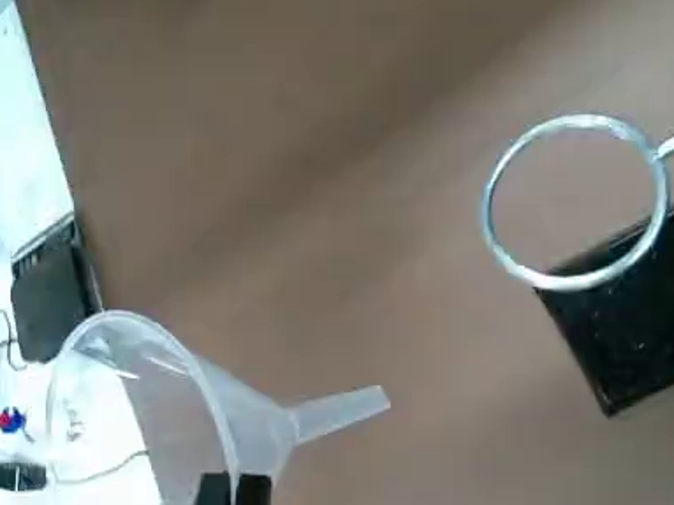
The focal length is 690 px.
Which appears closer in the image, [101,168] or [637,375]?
[637,375]

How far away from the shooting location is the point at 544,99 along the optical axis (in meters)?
0.687

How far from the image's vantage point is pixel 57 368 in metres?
0.197

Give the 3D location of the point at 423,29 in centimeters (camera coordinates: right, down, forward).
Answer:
(9.2, -24.3, 76.9)

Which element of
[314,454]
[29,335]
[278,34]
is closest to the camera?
[314,454]

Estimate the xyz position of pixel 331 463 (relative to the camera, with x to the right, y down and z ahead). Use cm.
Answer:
(-0.6, 22.2, 70.8)

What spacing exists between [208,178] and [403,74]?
280mm

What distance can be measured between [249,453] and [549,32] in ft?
2.101

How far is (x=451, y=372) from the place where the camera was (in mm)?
671

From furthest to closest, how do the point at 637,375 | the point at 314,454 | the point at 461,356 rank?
1. the point at 314,454
2. the point at 461,356
3. the point at 637,375

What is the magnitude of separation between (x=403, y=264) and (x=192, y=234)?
29.7 centimetres

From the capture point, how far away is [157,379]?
20.5 centimetres

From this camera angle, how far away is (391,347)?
705 mm

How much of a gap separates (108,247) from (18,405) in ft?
0.905

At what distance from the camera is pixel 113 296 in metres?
0.916

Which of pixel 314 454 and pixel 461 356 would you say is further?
pixel 314 454

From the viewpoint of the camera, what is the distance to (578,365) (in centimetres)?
61.8

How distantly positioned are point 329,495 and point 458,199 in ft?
1.088

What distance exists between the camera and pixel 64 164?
103.0 centimetres

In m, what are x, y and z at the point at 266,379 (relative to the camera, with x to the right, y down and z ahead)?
(-0.081, 0.145, 0.769)

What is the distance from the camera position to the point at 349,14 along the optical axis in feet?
2.701

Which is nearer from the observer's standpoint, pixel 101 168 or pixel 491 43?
pixel 491 43

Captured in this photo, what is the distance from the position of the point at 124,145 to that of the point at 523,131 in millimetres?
562
